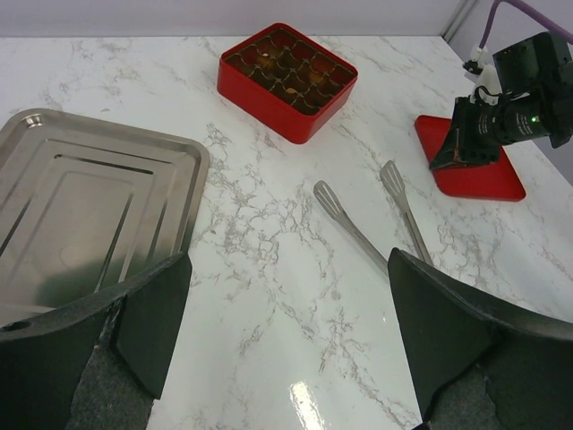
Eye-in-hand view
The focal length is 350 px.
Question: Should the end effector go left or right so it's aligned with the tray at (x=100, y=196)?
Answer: left

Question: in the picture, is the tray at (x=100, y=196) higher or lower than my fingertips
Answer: higher

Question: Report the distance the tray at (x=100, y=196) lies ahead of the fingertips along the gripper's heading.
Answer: 21.7 centimeters

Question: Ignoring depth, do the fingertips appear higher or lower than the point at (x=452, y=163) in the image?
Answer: lower

